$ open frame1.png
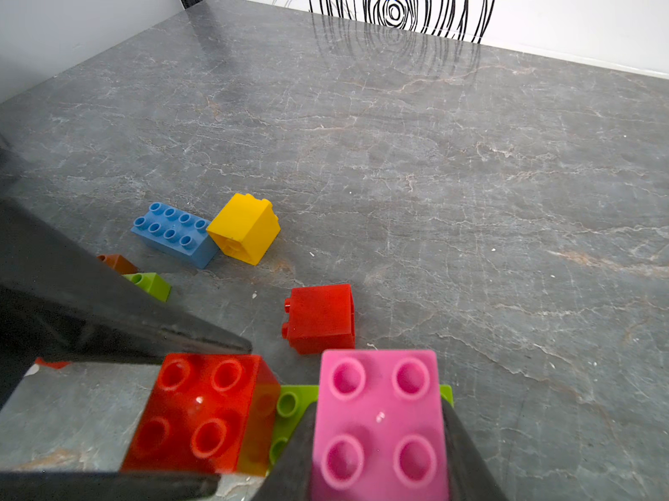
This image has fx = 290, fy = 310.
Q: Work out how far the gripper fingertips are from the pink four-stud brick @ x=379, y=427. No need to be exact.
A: My estimate: 1 inch.
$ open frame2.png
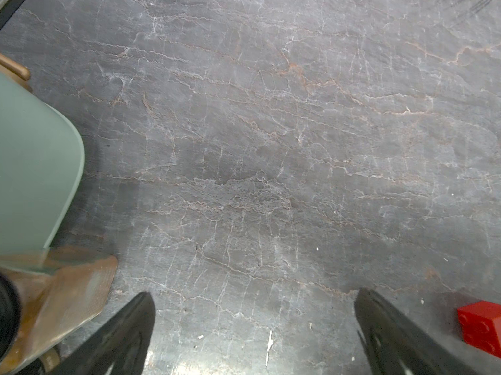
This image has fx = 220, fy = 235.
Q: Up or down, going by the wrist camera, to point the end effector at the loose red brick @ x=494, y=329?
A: Needs to go down.
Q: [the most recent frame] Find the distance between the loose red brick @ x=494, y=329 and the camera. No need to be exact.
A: I'd estimate 8 inches.
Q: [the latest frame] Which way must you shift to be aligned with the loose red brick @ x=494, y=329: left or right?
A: Right.
